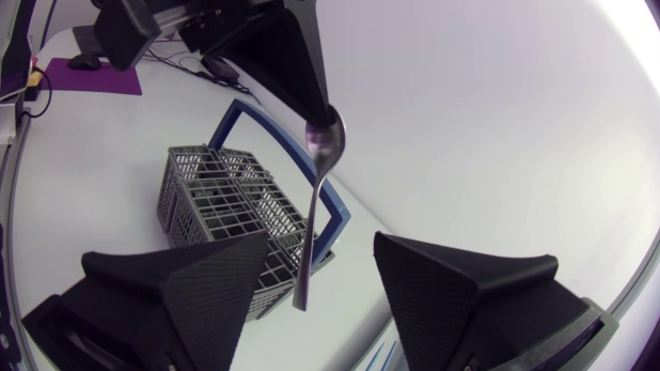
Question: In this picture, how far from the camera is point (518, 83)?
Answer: 0.520 meters

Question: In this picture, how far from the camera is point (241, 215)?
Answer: 0.264 meters

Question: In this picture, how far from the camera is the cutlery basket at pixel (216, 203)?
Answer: 0.259 meters

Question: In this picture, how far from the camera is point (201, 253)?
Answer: 0.065 meters

